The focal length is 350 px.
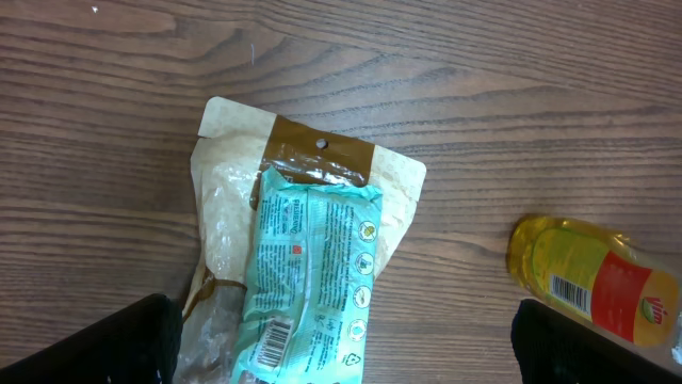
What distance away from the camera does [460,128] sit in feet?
0.825

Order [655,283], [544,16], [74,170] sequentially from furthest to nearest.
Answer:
[544,16] → [74,170] → [655,283]

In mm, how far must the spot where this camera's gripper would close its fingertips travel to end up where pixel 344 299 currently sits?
105

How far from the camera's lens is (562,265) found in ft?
0.754

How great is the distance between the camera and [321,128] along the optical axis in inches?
9.22

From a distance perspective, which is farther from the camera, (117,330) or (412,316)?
(412,316)

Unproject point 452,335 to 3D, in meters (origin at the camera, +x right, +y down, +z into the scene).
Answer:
(0.088, 0.114, 0.275)

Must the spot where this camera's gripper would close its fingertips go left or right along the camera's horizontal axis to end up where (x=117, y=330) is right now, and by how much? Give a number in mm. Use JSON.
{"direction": "left", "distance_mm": 47}

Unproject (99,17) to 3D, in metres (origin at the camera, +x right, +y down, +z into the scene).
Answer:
(-0.144, -0.104, 0.203)

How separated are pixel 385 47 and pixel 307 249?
0.472 feet

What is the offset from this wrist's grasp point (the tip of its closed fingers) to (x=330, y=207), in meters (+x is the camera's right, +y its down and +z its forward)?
(-0.006, -0.025, 0.108)

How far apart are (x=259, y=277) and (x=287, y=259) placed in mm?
19

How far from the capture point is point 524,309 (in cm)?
9.0

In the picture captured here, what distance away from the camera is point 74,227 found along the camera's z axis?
0.217m

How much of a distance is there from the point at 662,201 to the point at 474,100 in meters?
0.195

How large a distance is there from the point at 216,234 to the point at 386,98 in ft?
0.465

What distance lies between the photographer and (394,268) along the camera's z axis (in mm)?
258

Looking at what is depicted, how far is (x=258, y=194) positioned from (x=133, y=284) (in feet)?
0.353

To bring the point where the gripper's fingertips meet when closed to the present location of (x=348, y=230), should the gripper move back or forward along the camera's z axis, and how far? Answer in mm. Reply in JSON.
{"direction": "forward", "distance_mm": 109}

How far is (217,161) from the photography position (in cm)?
20.8

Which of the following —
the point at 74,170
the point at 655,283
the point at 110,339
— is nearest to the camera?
the point at 110,339

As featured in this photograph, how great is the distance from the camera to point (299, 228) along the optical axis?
0.655 feet

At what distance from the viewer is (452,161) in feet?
0.834

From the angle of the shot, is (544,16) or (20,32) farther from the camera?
(544,16)

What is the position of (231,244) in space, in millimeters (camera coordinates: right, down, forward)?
(-65, 31, 204)
